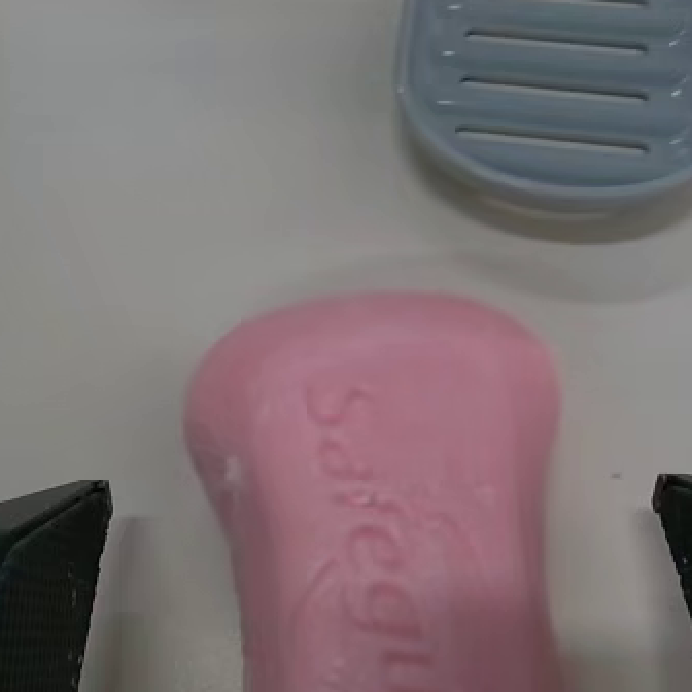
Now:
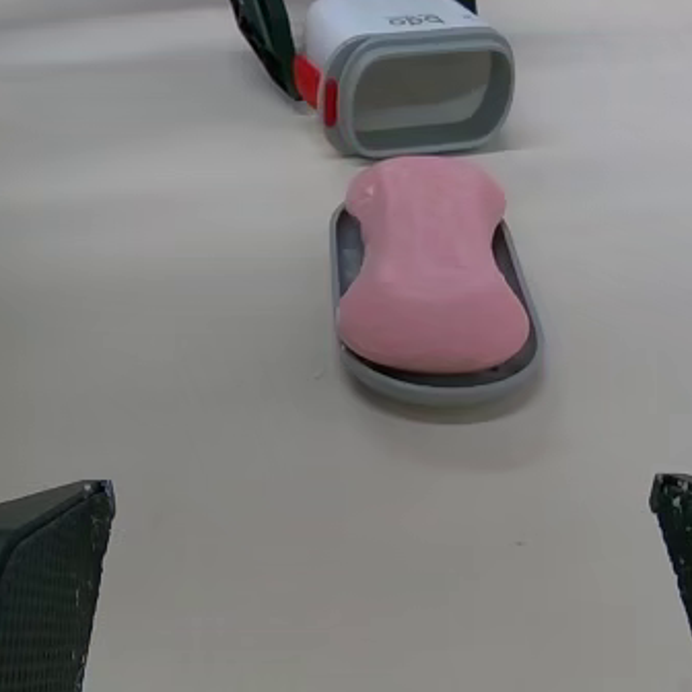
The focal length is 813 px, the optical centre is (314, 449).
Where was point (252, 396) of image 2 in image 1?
[301, 181]
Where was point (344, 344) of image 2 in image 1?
moved
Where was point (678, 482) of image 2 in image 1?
on the gripper
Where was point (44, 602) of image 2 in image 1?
on the gripper
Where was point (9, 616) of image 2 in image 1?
on the gripper
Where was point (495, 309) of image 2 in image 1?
moved
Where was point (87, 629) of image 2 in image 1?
on the gripper
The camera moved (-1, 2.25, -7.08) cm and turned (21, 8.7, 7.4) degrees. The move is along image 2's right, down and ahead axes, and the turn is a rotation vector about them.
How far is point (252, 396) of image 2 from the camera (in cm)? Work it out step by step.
In image 1: (301, 181)
Lens distortion: small
Corrected for the turn = (301, 181) rotated by (-21, -8.7, -7.4) degrees = (164, 498)
Shift in y = 498 - 396 = 102 px
Pixels from centre = 498 - 449 = 49 px
Depth = (focal length * move down - pixels from centre * move ahead) / shift = (813 * 2.25 - 49 * (-7.08)) / 102 = (1829.25 - (-346.92)) / 102 = 2176.17 / 102 = 21.3 cm
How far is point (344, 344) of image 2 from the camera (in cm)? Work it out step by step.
In image 1: it moved, so can't triangulate
Depth by eye: about 21.5 cm
